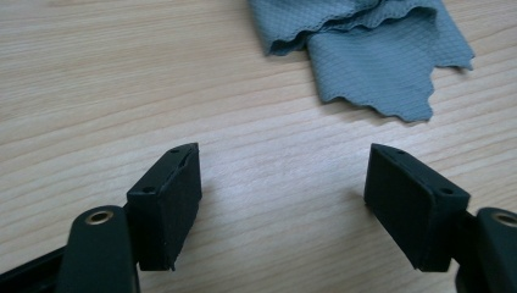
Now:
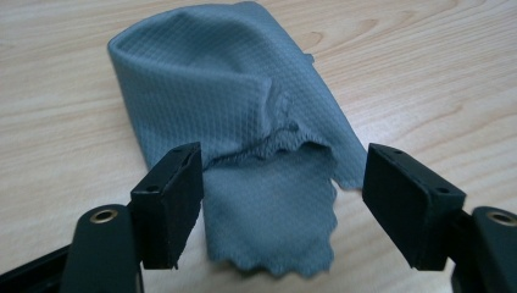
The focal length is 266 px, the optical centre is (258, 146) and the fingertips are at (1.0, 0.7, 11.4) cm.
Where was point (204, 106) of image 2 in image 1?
out of view
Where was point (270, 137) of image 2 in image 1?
[377, 7]
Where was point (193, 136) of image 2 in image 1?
[306, 3]
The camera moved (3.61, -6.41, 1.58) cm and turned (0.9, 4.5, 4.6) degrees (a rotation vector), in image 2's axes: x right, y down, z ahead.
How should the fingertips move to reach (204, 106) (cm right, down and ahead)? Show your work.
Match in image 1: out of view, so can't triangulate
Depth by eye: about 12.1 cm
Right of the camera = (x - centre x) * depth / focal length = (204 - 258) * 12.1 / 266 = -2.5 cm
Down from the camera = (y - centre y) * depth / focal length = (106 - 146) * 12.1 / 266 = -1.8 cm
From the fingertips = (right, down, depth) - fingertips = (-2.5, -1.8, 12.1) - (1.0, 0.7, 11.4) = (-3.5, -2.5, 0.7) cm
Between the fingers? no
